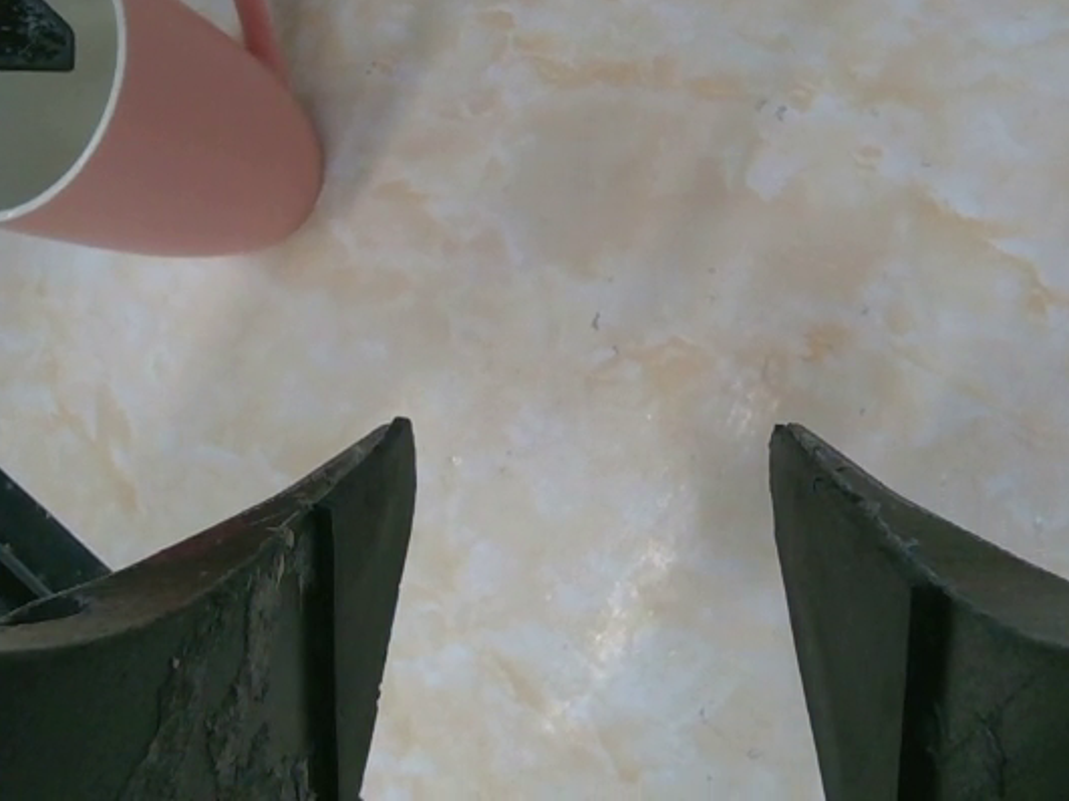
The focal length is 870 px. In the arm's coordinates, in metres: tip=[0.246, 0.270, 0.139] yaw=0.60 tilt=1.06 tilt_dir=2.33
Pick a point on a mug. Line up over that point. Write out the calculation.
Mug: pixel (141, 155)
Spot straight below the gripper: (712, 456)
Offset right in the picture ~ -0.136 m
Offset up in the picture ~ 0.077 m
Picture right, in the arm's axes = (cos(yaw), sin(yaw)) = (cos(0.60), sin(0.60)) = (0.825, 0.565)
Picture up, in the arm's axes = (-sin(yaw), cos(yaw)) = (-0.565, 0.825)
Move = offset right * picture right + offset up * picture up = -0.136 * (0.825, 0.565) + 0.077 * (-0.565, 0.825) = (-0.156, -0.013) m
New position = tip + move = (0.246, 0.270) + (-0.156, -0.013) = (0.090, 0.257) m
Length of the move = sqrt((-0.156)**2 + (-0.013)**2) = 0.157 m
Already lined up (within 0.02 m)? 0.157 >= 0.02, so no
